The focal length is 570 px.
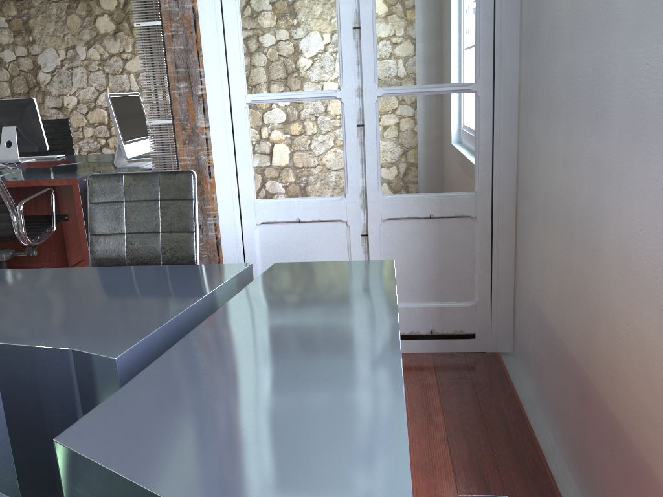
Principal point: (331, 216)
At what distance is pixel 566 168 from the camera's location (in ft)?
5.72

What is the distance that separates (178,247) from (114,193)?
1.07ft

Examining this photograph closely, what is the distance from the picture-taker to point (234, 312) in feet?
4.75

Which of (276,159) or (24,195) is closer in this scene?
(276,159)

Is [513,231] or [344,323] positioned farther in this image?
[513,231]

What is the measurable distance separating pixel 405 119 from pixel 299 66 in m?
0.49

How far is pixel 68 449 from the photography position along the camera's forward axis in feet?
3.06

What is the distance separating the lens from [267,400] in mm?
1037

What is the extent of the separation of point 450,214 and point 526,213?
0.32 metres

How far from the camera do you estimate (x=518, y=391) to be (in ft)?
7.45

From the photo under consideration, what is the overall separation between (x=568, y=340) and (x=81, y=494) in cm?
141

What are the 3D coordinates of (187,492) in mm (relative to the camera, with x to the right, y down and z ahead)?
(-204, 391, 811)

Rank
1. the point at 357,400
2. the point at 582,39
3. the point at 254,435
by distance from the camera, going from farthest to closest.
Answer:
the point at 582,39
the point at 357,400
the point at 254,435

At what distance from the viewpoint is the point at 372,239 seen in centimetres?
249

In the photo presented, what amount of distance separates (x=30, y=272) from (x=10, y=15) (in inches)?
178

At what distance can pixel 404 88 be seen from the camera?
234 centimetres

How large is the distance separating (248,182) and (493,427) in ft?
4.48

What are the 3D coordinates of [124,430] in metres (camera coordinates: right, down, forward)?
(-0.35, 0.36, 0.97)

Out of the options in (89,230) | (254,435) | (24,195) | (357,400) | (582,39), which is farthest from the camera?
(24,195)

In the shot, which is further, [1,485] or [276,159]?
[276,159]

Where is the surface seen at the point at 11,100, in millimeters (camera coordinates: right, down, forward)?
(-2425, -880, 4352)

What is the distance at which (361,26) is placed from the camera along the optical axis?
229 centimetres

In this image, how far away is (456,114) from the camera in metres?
2.35
